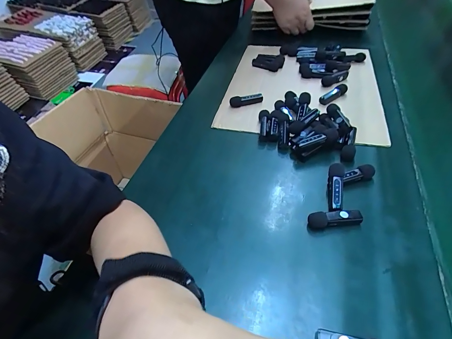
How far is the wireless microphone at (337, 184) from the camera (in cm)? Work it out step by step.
Edges: (337, 163), (334, 211)
Real size across the view ≈ 6.5 cm
Apparent size = √((337 - 334)² + (211 - 163)²) = 48 px
Focal length ≈ 260 px
Distance = focal length · real size / apparent size = 260 · 6.5 / 48 = 35.2 cm
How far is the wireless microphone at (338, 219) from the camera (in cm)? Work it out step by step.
Edges: (307, 222), (361, 214)
Real size across the view ≈ 6.8 cm
Apparent size = √((361 - 307)² + (222 - 214)²) = 55 px
Distance = focal length · real size / apparent size = 260 · 6.8 / 55 = 32.1 cm
